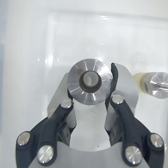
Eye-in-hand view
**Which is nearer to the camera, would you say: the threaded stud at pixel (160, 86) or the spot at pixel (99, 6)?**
That would be the threaded stud at pixel (160, 86).

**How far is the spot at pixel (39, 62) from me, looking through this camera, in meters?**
Close to 0.151 m.

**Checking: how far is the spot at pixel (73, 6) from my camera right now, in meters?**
Looks like 0.139 m.

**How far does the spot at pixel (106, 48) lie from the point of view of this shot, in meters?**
The depth is 0.146 m.

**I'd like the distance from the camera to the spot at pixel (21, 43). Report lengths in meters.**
I'd say 0.150 m.

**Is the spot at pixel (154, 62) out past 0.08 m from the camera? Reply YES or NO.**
YES

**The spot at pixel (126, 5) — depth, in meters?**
Its depth is about 0.134 m.

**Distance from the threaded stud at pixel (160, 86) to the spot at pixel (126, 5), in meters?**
I'd say 0.109 m.

